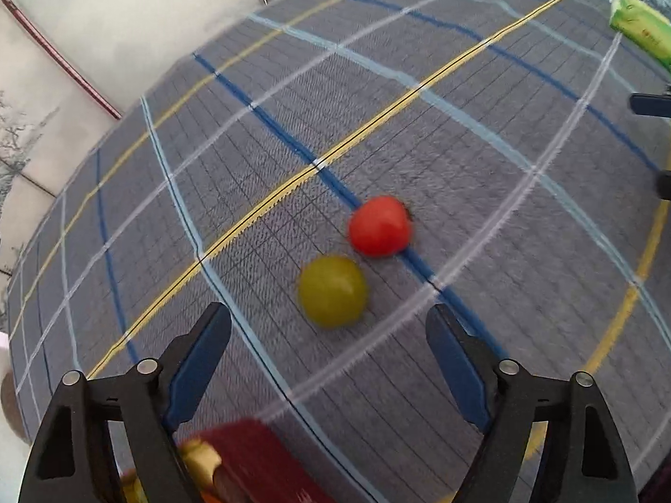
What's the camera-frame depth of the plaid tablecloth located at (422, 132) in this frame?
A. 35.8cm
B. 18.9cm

B.

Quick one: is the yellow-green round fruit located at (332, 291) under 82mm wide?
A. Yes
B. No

A.

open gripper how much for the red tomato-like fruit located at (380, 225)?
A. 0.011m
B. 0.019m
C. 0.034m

C.

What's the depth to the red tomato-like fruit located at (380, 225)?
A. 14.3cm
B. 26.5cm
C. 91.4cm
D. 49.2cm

A.

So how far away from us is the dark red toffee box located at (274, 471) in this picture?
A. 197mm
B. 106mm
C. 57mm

B.

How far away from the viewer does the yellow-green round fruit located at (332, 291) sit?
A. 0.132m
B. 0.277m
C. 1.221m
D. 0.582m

A.

